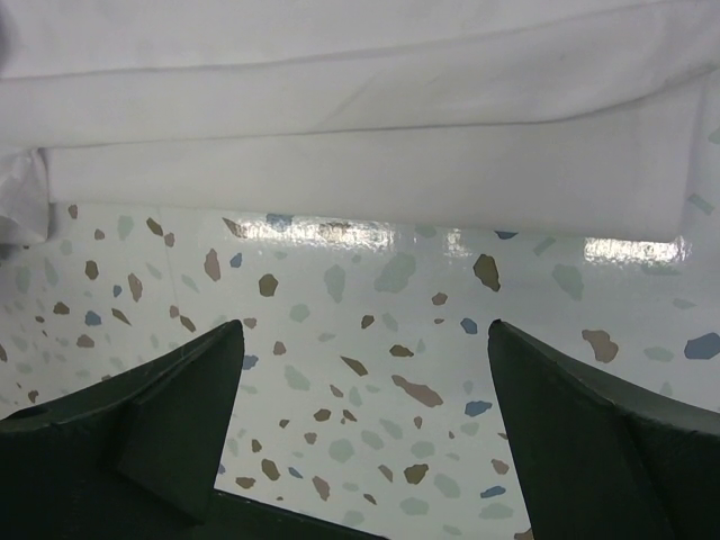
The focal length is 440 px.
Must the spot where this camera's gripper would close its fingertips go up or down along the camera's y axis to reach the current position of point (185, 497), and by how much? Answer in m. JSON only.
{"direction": "down", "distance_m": 0.033}

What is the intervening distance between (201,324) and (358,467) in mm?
139

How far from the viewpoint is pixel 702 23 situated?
15.7cm

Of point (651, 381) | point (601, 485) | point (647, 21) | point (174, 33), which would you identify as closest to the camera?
point (601, 485)

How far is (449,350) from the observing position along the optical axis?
0.236 m

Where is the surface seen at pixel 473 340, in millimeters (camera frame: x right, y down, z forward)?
(54, 33, 229)

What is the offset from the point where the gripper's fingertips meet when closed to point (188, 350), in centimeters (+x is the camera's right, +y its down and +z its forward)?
(-4.4, 0.1, -3.7)

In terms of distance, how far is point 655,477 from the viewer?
0.063 metres

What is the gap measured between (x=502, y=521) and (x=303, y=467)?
5.24 inches

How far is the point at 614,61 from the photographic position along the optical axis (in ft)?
0.554

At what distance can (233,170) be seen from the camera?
0.243 metres

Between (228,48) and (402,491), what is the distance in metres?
0.275

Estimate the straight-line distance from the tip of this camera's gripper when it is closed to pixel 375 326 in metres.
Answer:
0.098

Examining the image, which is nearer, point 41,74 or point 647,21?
point 647,21

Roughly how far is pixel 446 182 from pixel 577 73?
68 mm

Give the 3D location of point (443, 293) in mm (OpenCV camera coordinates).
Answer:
(38, 8, 226)

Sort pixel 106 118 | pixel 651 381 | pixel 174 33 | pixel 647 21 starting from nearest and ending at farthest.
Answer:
pixel 647 21
pixel 651 381
pixel 174 33
pixel 106 118

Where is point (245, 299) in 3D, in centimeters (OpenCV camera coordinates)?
(-7.6, 1.4, 27.2)

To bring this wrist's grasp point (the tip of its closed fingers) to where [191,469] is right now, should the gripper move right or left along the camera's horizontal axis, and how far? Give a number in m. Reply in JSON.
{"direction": "left", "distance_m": 0.041}

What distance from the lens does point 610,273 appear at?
19.6 cm

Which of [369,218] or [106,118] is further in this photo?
[106,118]

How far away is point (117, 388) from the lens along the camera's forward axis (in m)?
0.087

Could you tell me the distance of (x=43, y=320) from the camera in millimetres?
350

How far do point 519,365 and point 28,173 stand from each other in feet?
1.117

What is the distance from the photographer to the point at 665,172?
0.176m

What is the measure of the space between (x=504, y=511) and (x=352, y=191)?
0.205m

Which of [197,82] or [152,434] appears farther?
[197,82]
